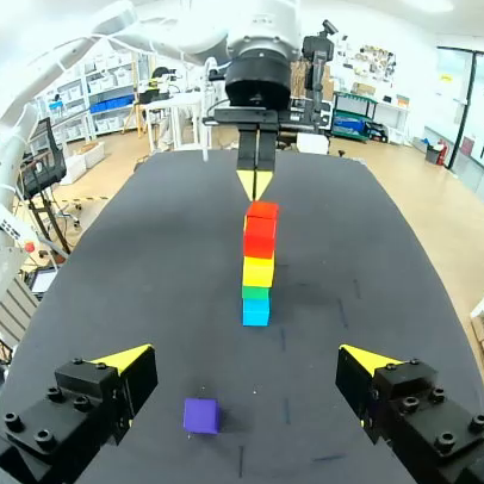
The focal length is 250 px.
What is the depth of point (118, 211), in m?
0.48
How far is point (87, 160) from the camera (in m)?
2.48
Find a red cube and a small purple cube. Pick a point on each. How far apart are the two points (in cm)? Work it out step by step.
Red cube: pixel (260, 236), depth ~ 24.3 cm
Small purple cube: pixel (202, 411), depth ~ 19.8 cm
Gap across the image ~ 17.0 cm
Depth gap = 24.3 - 19.8 = 4.5 cm
Total distance = sqrt(gap across the image**2 + depth gap**2) = sqrt(17.0**2 + 4.5**2) = 17.6 cm
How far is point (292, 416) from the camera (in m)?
0.22
